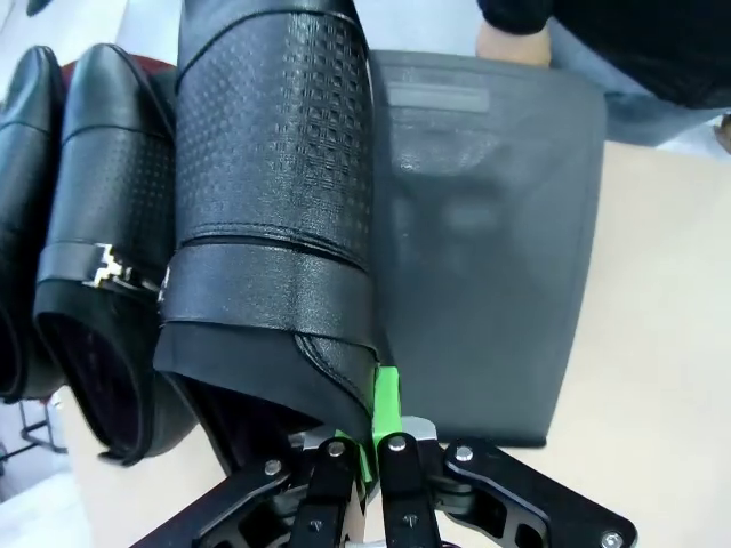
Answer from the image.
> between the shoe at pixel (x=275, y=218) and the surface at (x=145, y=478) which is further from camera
the surface at (x=145, y=478)
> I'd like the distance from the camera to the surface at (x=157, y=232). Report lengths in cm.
21.3 centimetres
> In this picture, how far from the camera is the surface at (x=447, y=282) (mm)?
251 millimetres
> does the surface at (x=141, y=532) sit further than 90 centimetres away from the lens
no
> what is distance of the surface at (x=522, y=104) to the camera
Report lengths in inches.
8.4 inches
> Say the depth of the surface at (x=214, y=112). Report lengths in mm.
106 millimetres
